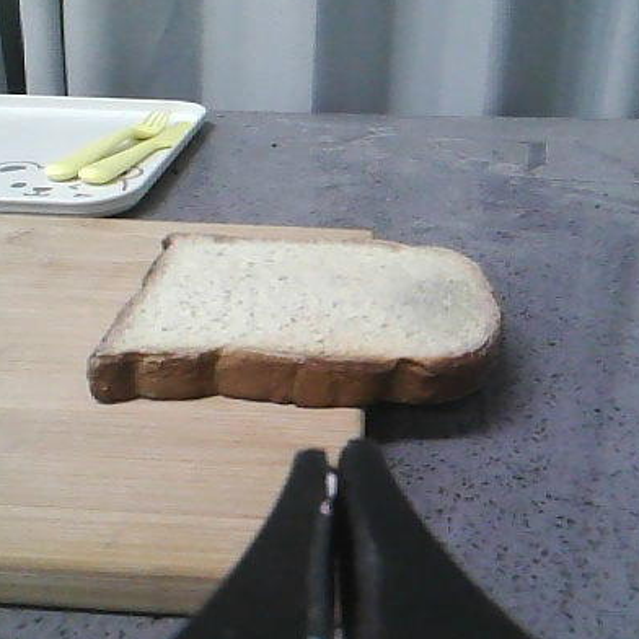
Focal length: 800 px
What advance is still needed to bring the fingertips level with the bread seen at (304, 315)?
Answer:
171 millimetres ahead.
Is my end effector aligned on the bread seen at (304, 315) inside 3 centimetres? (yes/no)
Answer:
no
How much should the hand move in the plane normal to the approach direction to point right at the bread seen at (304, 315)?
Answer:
You'd move 13 millimetres left and 41 millimetres down.
